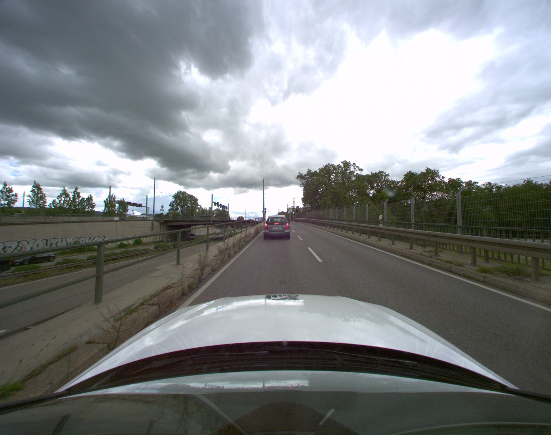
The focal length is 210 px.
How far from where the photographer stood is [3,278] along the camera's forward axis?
1452cm

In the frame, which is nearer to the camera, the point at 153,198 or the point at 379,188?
the point at 153,198

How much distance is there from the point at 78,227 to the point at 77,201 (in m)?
24.6

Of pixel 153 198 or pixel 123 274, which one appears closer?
pixel 123 274

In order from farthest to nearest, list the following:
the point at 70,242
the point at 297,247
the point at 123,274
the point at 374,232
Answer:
the point at 70,242, the point at 123,274, the point at 374,232, the point at 297,247

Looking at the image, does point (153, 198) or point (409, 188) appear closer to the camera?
point (153, 198)

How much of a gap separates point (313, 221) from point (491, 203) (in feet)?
80.1

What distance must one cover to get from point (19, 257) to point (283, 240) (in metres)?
11.1

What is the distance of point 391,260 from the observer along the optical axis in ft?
23.0

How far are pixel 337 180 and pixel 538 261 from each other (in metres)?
40.8

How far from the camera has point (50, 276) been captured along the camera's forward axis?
16.9 m

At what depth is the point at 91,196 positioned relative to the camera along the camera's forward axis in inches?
1993

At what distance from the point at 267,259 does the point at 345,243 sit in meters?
5.62

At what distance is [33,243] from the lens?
1132 inches

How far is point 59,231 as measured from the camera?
32310 mm

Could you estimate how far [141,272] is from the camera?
18464 millimetres

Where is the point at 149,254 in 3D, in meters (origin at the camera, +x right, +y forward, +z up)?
(-19.23, 30.63, -5.55)

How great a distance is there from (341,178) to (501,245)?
136ft

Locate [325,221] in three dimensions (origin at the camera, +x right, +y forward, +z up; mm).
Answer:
(5250, 23221, -616)

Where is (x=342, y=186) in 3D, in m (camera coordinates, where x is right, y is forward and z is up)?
(13.42, 43.69, 6.16)

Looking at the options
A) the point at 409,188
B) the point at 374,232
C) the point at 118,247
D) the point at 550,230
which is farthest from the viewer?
the point at 409,188

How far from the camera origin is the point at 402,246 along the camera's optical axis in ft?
29.9

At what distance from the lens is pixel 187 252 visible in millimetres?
34428
